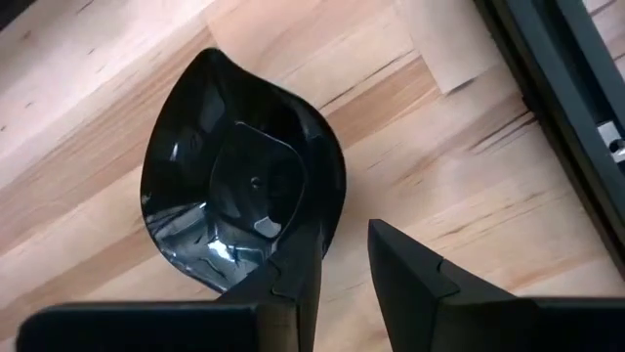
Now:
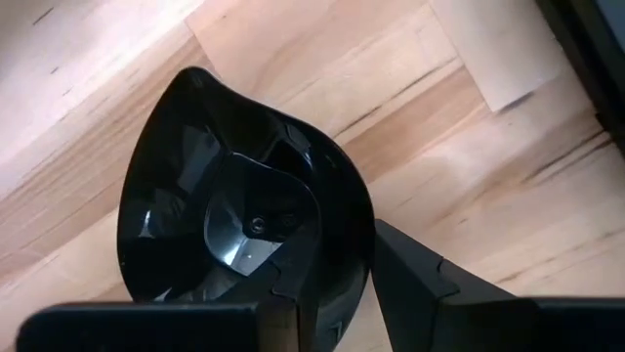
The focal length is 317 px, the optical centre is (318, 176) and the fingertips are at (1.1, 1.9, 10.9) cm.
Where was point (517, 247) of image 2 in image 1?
[461, 205]
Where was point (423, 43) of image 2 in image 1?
[389, 37]
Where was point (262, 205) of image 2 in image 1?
[259, 167]
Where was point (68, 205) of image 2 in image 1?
[97, 163]
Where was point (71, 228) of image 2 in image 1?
[98, 183]
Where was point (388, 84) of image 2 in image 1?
[361, 69]
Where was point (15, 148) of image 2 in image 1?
[53, 116]
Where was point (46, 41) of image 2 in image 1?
[85, 28]
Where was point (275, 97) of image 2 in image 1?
[272, 76]
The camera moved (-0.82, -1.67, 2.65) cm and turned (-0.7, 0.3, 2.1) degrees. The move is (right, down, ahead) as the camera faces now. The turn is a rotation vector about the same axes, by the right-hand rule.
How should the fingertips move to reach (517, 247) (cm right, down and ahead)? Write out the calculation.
Same point in image 1: (461, 205)
Lens distortion: small
Without the rotation = (461, 205) rotated by (0.7, -0.3, -2.1) degrees = (460, 196)
Parallax in x = 460 − 517 = -57 px
Pixels from centre = 460 − 318 = 142 px
Depth = (focal length × move right − pixels from centre × move ahead) ÷ parallax = (317 × (-0.82) − 142 × 2.65) ÷ (-57) = (-259.94 − 376.3) ÷ (-57) = -636.24 ÷ (-57) = 11.2 cm
Right of the camera = (x − centre x) × depth ÷ focal length = (517 − 318) × 11.2 ÷ 317 = 7.0 cm
Down from the camera = (y − centre y) × depth ÷ focal length = (247 − 176) × 11.2 ÷ 317 = 2.5 cm
Offset = (right, down, depth) − fingertips = (7.0, 2.5, 11.2) − (1.1, 1.9, 10.9) = (5.9, 0.6, 0.3) cm
Would the fingertips close on that exact spot? no
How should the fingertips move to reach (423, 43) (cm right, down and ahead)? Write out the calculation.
Same point in image 1: (389, 37)
Lens distortion: small
Without the rotation = (389, 37) rotated by (0.7, -0.3, -2.1) degrees = (382, 30)
Parallax in x = 382 − 423 = -41 px
Pixels from centre = 382 − 318 = 64 px
Depth = (focal length × move right − pixels from centre × move ahead) ÷ parallax = (317 × (-0.82) − 64 × 2.65) ÷ (-41) = (-259.94 − 169.6) ÷ (-41) = -429.54 ÷ (-41) = 10.5 cm
Right of the camera = (x − centre x) × depth ÷ focal length = (423 − 318) × 10.5 ÷ 317 = 3.5 cm
Down from the camera = (y − centre y) × depth ÷ focal length = (43 − 176) × 10.5 ÷ 317 = -4.4 cm
Offset = (right, down, depth) − fingertips = (3.5, -4.4, 10.5) − (1.1, 1.9, 10.9) = (2.4, -6.3, -0.4) cm
Would the fingertips close on that exact spot? no
